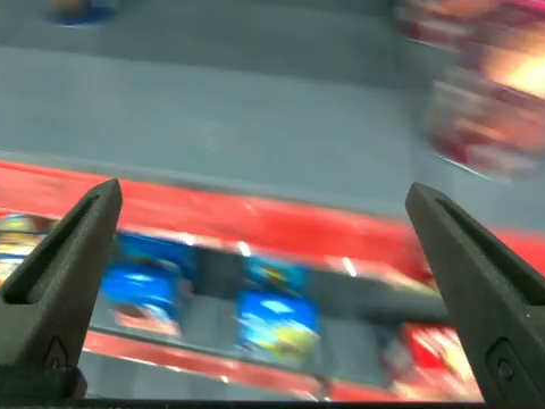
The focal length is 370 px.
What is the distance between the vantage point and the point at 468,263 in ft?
0.313

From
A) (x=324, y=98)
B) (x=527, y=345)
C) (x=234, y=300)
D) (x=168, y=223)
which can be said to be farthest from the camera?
(x=234, y=300)

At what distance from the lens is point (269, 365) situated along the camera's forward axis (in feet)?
1.818

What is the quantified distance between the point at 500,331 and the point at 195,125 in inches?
11.53

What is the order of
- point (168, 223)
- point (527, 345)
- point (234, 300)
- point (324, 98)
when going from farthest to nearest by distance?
point (234, 300) > point (324, 98) > point (168, 223) > point (527, 345)

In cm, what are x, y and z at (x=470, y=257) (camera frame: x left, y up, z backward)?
(-4.8, -1.3, -9.5)

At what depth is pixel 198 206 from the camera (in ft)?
0.911

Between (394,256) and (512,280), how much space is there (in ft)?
0.630

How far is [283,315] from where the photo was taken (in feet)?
1.547

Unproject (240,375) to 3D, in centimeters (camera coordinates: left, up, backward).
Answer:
(5.1, -26.1, -56.2)

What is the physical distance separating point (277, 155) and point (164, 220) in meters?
0.109

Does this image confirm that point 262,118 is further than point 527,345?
Yes

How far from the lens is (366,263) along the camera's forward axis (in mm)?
283

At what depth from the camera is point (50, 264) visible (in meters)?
0.083

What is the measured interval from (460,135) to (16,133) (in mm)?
360

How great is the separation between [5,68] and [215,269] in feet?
1.334

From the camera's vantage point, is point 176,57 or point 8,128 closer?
point 8,128

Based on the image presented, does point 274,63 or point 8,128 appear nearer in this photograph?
point 8,128

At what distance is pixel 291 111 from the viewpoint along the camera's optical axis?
1.151 ft

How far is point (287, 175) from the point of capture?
0.977ft

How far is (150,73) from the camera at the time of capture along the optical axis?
369 millimetres

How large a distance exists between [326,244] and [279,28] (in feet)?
0.942

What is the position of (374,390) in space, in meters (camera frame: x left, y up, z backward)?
(-0.143, -0.266, -0.542)
